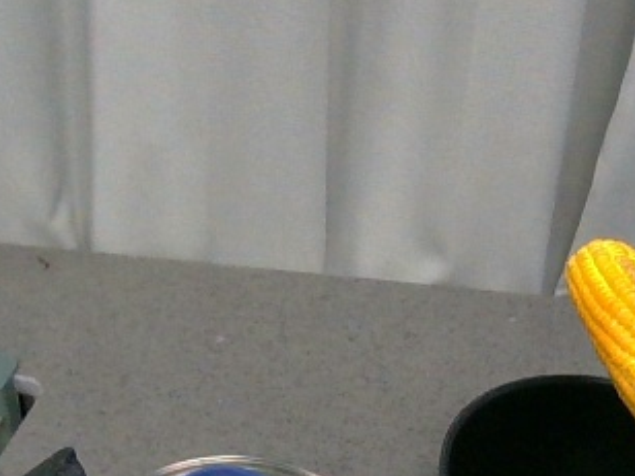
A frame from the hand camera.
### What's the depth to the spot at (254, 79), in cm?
63.3

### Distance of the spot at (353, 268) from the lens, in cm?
71.8

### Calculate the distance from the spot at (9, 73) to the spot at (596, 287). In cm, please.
49.5

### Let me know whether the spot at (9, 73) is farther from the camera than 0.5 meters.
yep

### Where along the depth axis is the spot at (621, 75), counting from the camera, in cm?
62.0

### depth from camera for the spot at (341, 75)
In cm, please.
64.1

